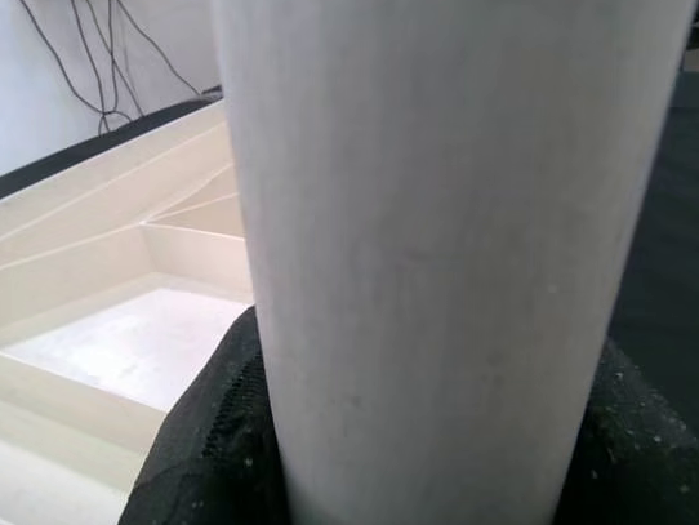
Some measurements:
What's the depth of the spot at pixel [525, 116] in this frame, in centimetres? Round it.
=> The camera is 4 cm from the spot at pixel [525, 116].
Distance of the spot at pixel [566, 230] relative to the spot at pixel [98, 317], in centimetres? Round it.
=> 28 cm
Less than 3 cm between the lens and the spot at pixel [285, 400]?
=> No.
